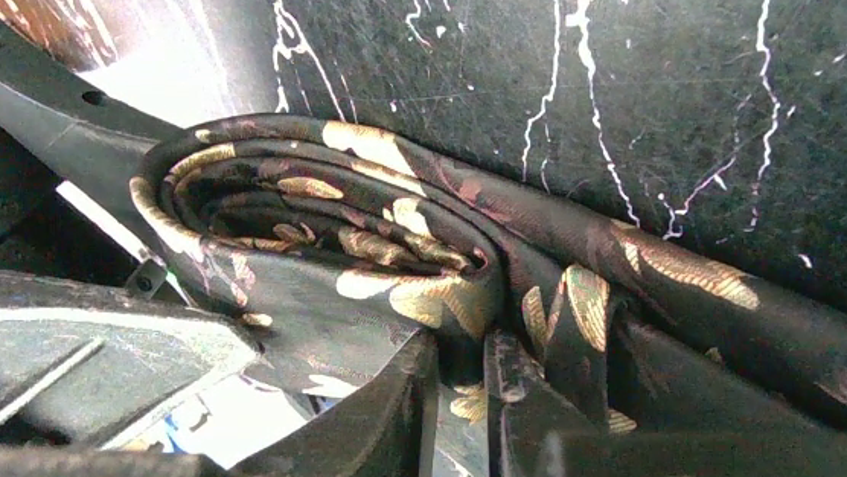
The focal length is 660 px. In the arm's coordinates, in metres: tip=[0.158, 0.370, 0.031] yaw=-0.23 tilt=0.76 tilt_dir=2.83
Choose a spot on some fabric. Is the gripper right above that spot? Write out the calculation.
Fabric: at (348, 240)
Going straight down, the gripper lands at: (459, 340)
Error right in the picture ≈ -0.036 m
Error up in the picture ≈ 0.009 m
Picture right, in the arm's axes = (cos(yaw), sin(yaw)) = (cos(-0.23), sin(-0.23)) = (0.974, -0.228)
Picture up, in the arm's axes = (-sin(yaw), cos(yaw)) = (0.228, 0.974)
Move = error right * picture right + error up * picture up = -0.036 * (0.974, -0.228) + 0.009 * (0.228, 0.974) = (-0.033, 0.017) m
Goal = tip + move = (0.158, 0.370) + (-0.033, 0.017) = (0.125, 0.387) m
Length of the move = sqrt((-0.033)^2 + 0.017^2) = 0.037 m
Lined up (within 0.02 m)? 0.037 >= 0.02, so no
